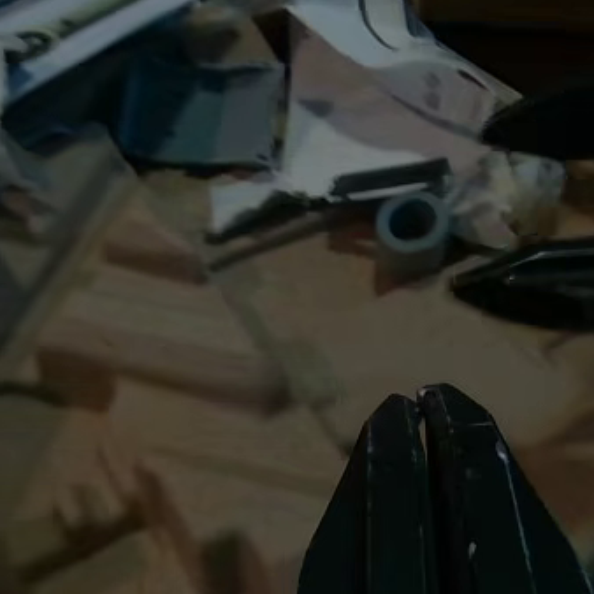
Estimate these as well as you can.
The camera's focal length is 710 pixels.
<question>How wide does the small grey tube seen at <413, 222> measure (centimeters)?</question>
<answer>2.7 cm or so.</answer>
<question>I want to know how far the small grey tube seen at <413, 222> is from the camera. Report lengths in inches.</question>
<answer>Maybe 11.3 in.</answer>
